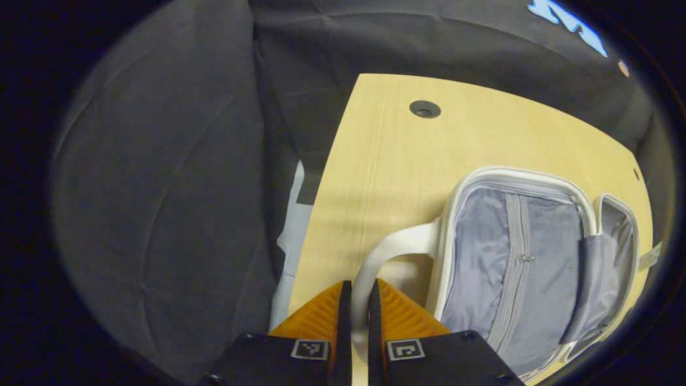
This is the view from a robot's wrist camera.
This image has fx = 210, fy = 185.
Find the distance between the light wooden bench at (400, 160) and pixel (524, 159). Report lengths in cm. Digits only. 24.8
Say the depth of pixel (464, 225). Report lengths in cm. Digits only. 19.6
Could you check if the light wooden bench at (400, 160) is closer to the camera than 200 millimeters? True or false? false
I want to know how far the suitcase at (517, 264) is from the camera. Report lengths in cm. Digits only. 16.4
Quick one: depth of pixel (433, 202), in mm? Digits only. 263
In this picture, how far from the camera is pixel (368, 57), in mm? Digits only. 572
